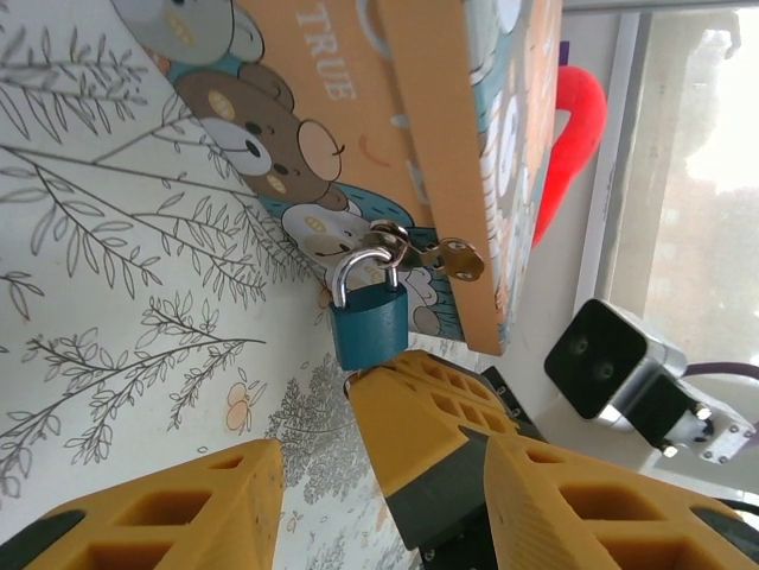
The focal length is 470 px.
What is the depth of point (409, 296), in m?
0.175
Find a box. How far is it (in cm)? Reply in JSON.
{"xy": [359, 112], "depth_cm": 9.8}
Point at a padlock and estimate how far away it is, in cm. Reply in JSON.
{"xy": [370, 315], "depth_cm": 14.2}
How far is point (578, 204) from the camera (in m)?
0.759
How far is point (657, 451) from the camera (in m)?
0.178
